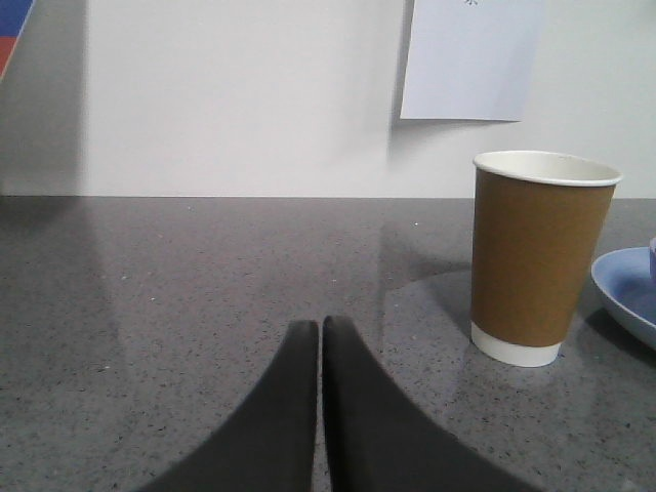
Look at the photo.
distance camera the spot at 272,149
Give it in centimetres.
~68.7 centimetres.
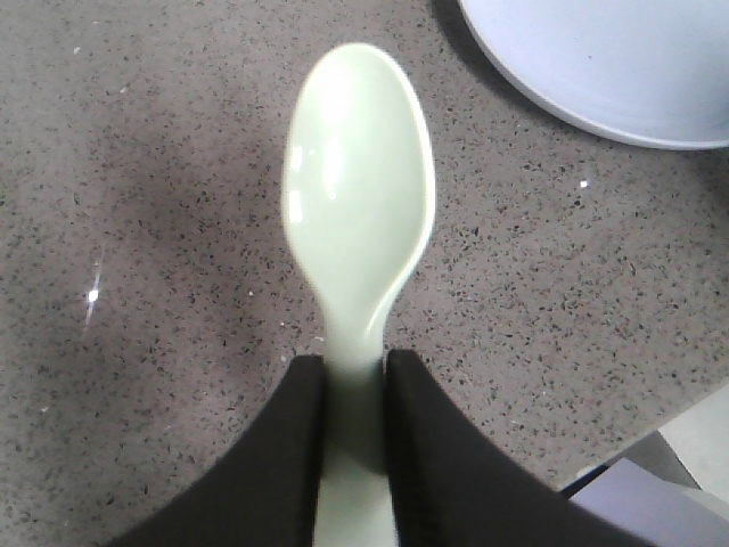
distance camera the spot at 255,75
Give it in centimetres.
~31.6 centimetres.
